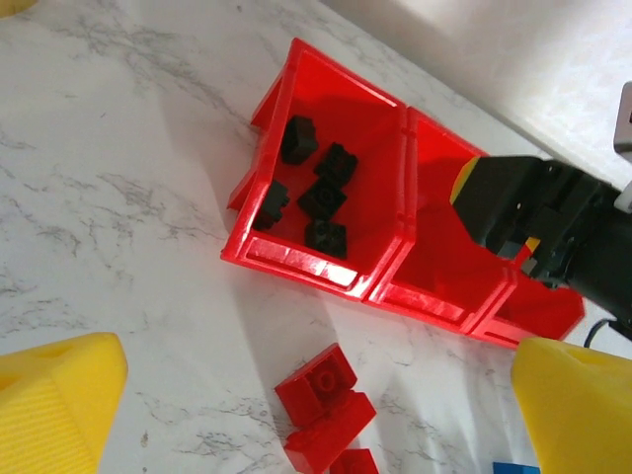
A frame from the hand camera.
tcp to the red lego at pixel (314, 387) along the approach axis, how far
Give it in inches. 4.8 in
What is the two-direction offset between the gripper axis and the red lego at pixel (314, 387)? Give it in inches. left 0.1 in, then down 6.4 in
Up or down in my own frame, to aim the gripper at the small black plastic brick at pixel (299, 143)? down
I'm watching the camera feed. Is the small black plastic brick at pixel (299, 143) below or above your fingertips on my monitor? above
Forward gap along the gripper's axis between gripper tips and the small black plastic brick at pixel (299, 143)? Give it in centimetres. 26.1 cm
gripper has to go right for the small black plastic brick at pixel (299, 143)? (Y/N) N
